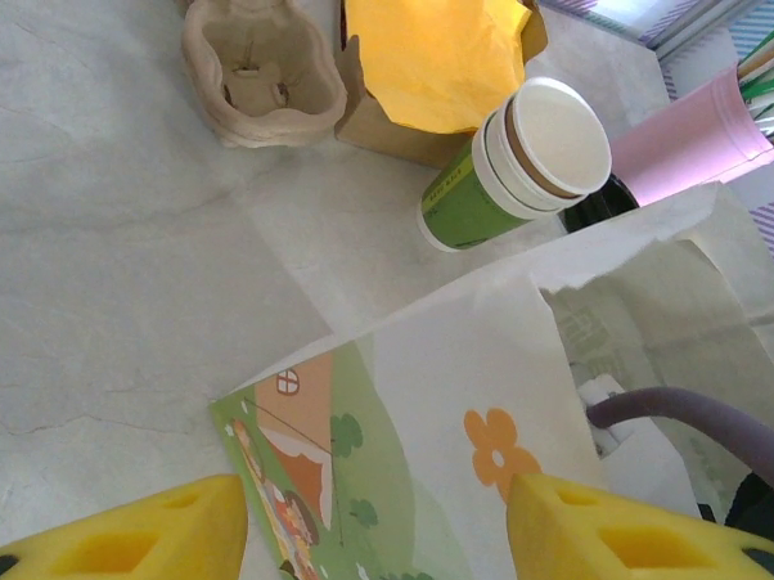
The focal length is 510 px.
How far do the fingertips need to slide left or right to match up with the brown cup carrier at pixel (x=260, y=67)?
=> 8.6 centimetres to the left.
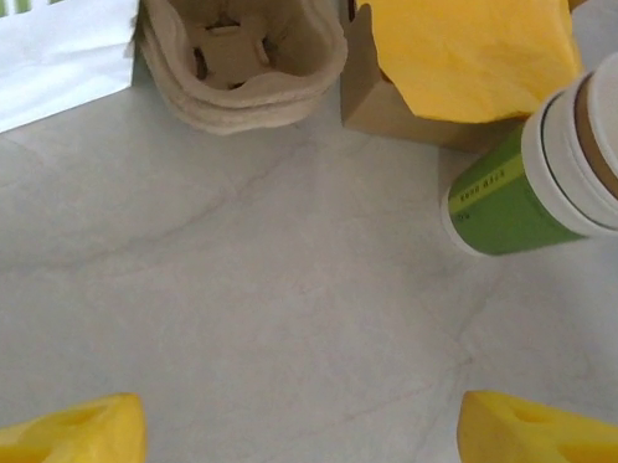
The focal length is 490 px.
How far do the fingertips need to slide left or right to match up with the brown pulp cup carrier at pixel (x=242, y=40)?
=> 3.4 centimetres to the left.
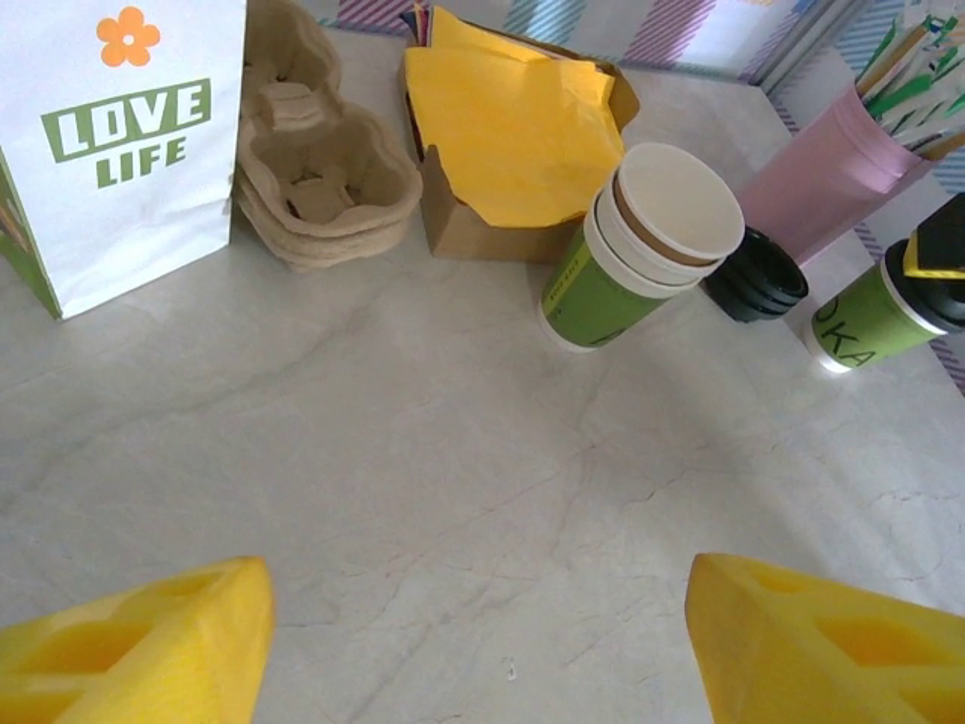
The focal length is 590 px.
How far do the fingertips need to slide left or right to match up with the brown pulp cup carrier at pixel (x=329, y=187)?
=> 10.0 centimetres to the left.
